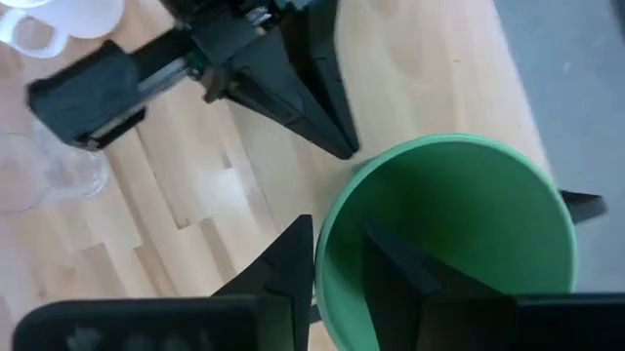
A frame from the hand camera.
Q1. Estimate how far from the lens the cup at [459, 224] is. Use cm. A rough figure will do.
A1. 15 cm.

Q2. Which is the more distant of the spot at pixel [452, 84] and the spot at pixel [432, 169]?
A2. The spot at pixel [452, 84].

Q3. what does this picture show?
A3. a black gripper is holding the rim of a green, round, hollow container above a wooden surface, with another black gripper nearby.

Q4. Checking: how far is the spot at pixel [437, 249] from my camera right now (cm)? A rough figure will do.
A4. 16 cm.

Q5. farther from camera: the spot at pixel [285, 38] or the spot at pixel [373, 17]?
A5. The spot at pixel [373, 17].

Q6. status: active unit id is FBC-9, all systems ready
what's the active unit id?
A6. the active unit id is FBC-9.

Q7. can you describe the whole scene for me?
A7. a green, cup-like container is held at its rim by black gripper fingers at the bottom of the view, while a second black gripper reaches in from the top. below them is a light wooden surface with a clear item and a white cup with a handle on the left. a plain grey area is visible at the upper right.

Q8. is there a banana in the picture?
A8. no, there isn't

